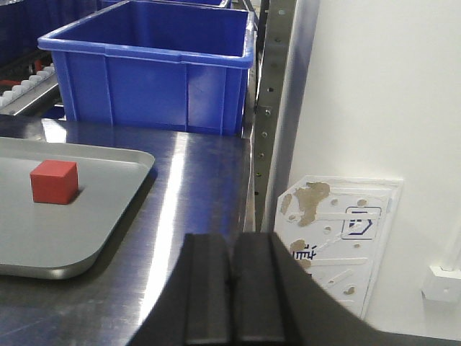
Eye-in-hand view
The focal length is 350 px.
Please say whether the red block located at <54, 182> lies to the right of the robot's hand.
No.
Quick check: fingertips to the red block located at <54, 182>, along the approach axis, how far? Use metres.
About 0.23 metres, forward only.
